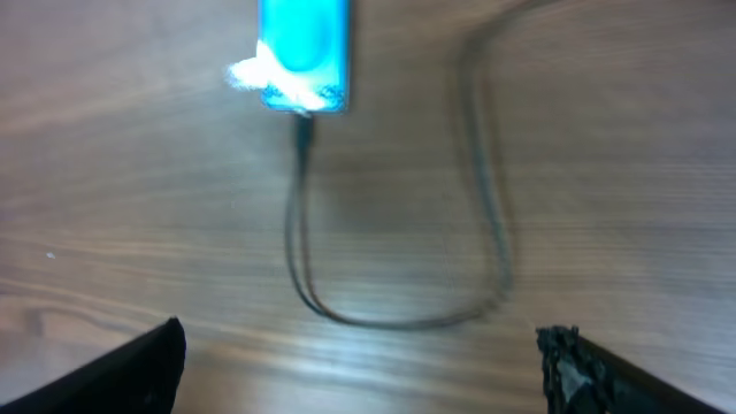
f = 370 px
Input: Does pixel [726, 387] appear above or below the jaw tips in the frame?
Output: In the frame, pixel [726, 387] is below the jaw tips.
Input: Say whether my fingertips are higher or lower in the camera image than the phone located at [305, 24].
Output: In the camera image, the fingertips appear lower than the phone located at [305, 24].
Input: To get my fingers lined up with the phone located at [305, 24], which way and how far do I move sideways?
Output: Just about 4.3 cm to the left.
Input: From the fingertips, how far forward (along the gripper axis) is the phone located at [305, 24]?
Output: The phone located at [305, 24]: 21.9 cm.
